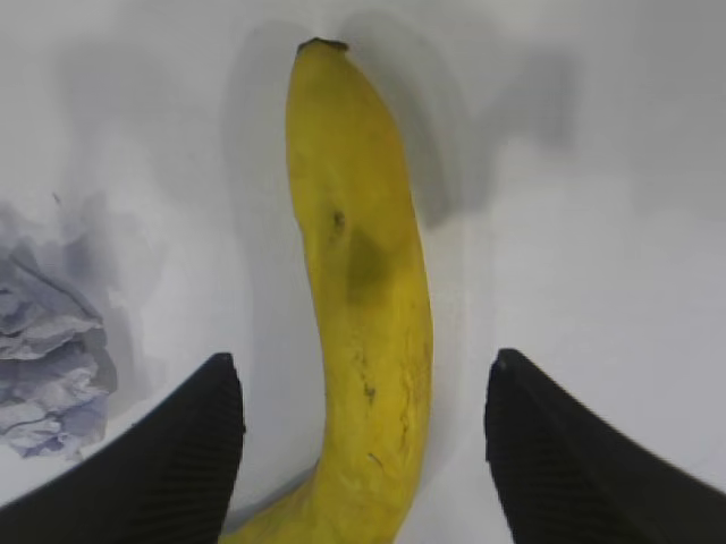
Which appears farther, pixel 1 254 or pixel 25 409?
pixel 1 254

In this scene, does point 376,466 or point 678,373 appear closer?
point 376,466

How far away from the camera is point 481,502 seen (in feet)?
0.68

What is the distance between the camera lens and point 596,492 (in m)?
0.07

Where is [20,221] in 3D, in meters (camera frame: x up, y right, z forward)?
(0.010, -0.117, 0.190)

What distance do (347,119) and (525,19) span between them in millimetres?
64

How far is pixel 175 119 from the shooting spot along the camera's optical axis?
0.18 metres

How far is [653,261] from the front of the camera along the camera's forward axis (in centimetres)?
17.9

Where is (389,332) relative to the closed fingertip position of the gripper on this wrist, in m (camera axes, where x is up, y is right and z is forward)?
(0.003, 0.008, 0.029)

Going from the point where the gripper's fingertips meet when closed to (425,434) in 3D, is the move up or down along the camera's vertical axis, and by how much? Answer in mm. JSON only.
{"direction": "down", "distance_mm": 29}

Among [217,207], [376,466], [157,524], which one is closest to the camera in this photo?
[157,524]

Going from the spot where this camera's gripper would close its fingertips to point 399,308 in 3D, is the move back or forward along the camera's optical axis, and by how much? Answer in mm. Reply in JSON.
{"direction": "forward", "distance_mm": 29}

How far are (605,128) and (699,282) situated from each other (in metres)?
0.06

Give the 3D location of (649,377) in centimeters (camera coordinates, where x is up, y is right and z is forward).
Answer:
(-4.3, 9.6, 18.9)

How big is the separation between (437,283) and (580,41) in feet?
0.28

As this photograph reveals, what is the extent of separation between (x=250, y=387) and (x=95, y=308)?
60 millimetres

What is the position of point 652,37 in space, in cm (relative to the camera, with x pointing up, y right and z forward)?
(6.1, 8.3, 16.2)

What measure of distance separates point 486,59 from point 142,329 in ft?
0.48

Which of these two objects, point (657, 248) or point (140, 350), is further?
point (140, 350)

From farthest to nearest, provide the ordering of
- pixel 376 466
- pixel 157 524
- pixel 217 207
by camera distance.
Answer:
pixel 217 207 → pixel 376 466 → pixel 157 524

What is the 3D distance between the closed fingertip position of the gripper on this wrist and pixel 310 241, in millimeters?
43

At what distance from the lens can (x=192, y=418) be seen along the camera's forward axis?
88 mm

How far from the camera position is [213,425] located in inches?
3.87

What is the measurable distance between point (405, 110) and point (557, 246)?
0.07 meters

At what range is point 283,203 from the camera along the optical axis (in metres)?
0.18

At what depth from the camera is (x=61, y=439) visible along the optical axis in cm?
18.1

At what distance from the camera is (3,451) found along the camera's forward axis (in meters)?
0.21
